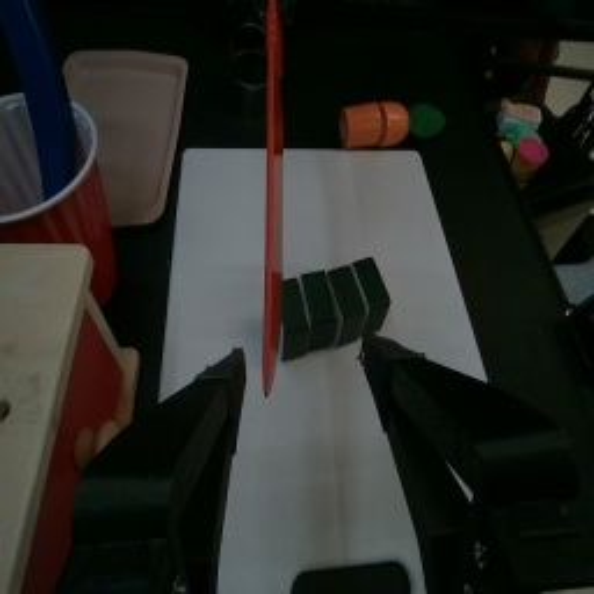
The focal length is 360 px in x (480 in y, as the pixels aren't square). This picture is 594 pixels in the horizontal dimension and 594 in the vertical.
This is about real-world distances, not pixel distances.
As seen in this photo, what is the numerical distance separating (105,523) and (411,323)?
30.9cm

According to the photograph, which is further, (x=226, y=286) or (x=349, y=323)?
(x=226, y=286)

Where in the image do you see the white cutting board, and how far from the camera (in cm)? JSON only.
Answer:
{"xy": [358, 465], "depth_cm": 27.9}

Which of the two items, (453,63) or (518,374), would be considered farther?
(453,63)

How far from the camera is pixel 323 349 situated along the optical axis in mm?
313

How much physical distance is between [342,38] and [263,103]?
178 mm

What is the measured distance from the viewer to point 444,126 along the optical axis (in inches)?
18.58

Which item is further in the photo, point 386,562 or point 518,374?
point 518,374

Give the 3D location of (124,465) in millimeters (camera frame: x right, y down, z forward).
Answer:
(-36, 25, 75)

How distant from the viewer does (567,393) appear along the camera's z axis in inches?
12.59

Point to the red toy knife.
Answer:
(270, 198)

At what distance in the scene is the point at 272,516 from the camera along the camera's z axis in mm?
259

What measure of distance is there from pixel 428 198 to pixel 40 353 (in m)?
0.38

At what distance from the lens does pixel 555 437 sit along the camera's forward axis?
0.241 ft

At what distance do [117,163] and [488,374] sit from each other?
421 millimetres

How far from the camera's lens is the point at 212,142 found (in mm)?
430

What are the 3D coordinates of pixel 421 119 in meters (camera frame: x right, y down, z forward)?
(0.161, -0.180, 0.463)

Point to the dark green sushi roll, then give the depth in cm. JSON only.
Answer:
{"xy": [337, 309], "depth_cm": 28.6}

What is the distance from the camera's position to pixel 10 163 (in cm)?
27.0

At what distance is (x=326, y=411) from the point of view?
295mm

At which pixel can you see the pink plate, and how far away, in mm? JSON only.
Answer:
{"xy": [128, 117], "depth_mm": 435}
